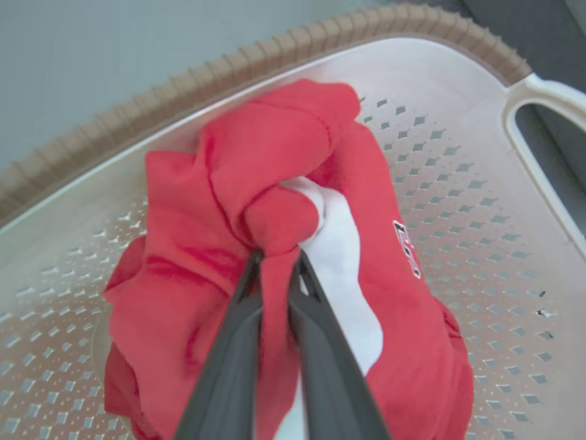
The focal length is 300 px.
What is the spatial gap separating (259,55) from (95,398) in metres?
0.211

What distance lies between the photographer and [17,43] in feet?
0.721

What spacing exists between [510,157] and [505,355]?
0.391 feet

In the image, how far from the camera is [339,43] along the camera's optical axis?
13.4cm

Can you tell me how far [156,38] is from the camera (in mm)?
254

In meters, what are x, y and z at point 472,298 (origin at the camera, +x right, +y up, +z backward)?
(0.123, -0.054, -0.209)

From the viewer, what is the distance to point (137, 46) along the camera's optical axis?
0.248 m

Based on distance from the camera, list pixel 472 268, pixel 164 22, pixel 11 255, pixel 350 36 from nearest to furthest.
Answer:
pixel 11 255
pixel 350 36
pixel 472 268
pixel 164 22

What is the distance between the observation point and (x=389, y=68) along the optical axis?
152 mm

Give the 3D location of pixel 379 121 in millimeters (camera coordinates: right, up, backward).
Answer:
(51, 58, -183)

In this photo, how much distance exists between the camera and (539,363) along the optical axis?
16.7 centimetres

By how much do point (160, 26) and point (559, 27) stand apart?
32.8 centimetres

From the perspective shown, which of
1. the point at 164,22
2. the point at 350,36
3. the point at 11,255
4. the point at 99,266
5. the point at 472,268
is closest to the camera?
the point at 11,255

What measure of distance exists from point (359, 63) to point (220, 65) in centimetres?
7.0

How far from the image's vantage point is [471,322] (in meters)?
0.208

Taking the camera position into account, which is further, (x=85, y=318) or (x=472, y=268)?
(x=472, y=268)

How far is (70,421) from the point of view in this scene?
14.8 cm

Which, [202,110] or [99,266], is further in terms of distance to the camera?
[99,266]

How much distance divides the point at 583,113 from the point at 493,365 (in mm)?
146

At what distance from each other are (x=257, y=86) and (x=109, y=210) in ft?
0.277

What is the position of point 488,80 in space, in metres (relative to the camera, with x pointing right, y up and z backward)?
(0.090, 0.064, -0.144)

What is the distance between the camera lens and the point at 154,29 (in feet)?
0.836
